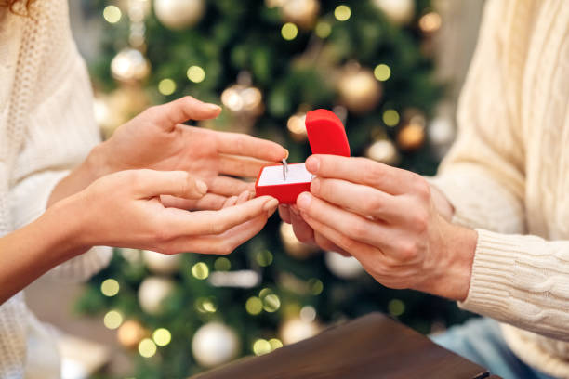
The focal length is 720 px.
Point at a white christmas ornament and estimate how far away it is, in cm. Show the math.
Position in the image: (215, 345)
Edge pixels: (191, 351), (238, 337)
Size in pixels = sqrt((238 - 191)^2 + (351 - 337)^2) = 49 px
Real size ≈ 8.0 cm
Depth = focal length * real size / size in pixels = 720 * 8.0 / 49 = 117.6 cm
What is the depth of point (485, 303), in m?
0.715
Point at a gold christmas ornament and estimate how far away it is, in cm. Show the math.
Position in the image: (359, 89)
Edge pixels: (349, 64), (367, 111)
Size in pixels = sqrt((367 - 349)^2 + (111 - 64)^2) = 50 px
Real size ≈ 8.0 cm
Depth = focal length * real size / size in pixels = 720 * 8.0 / 50 = 115.2 cm
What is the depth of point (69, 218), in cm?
67.3
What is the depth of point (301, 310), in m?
1.242
